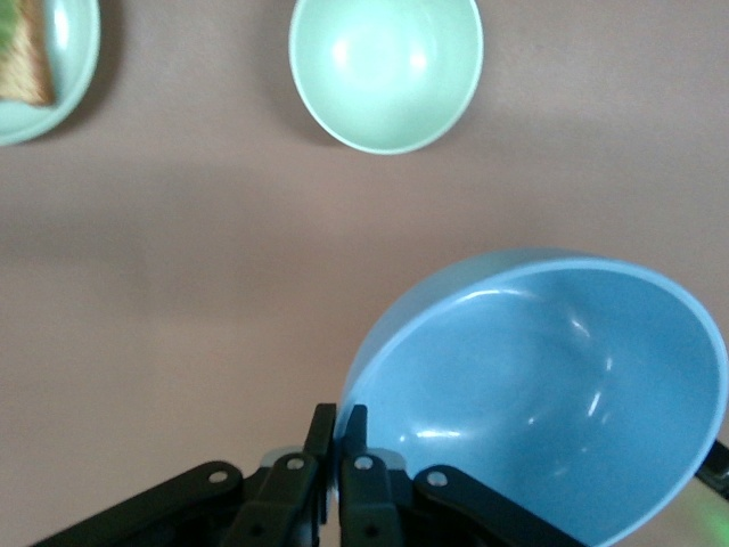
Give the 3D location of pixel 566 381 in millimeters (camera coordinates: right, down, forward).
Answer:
(83, 43, 184)

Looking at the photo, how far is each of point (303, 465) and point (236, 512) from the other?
0.064ft

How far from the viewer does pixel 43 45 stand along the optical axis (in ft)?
1.02

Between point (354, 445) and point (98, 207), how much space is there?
34.7 cm

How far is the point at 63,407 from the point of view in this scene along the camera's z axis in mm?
442

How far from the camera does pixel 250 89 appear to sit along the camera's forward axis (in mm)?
352

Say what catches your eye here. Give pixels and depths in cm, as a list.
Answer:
- pale-green plate [80,58]: 31.6 cm
- blue bowl [547,389]: 18.7 cm

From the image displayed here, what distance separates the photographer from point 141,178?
0.37 m

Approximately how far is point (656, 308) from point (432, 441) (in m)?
0.10

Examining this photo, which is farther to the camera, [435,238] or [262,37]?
[435,238]

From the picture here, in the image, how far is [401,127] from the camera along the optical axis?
35.1cm

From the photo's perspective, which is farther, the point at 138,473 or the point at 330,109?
the point at 138,473

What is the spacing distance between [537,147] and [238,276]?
0.984 feet

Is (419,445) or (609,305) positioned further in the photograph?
(419,445)

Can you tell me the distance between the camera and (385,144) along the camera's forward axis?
13.45 inches

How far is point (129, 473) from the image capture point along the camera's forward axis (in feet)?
1.59

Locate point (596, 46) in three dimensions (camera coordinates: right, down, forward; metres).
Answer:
(0.195, -0.199, 0.374)

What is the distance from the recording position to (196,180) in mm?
374
